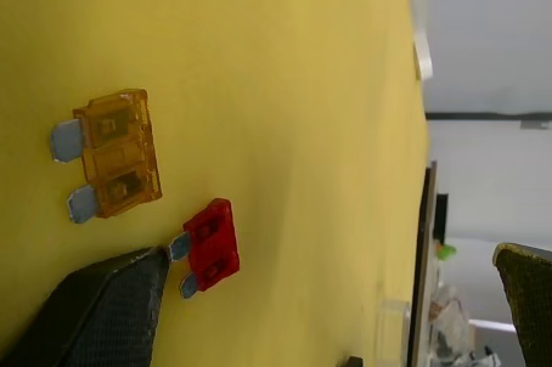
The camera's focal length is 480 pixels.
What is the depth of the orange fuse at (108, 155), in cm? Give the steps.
Actual size ≈ 2.0 cm
Endpoints: (91, 99), (126, 211)
Apparent size = √((126 - 91)² + (211 - 99)²) = 117 px
Distance = focal length × actual size / apparent size = 480 × 2.0 / 117 = 8.2 cm
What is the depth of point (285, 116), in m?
0.16
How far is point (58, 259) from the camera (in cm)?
7.5
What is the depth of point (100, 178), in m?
0.08
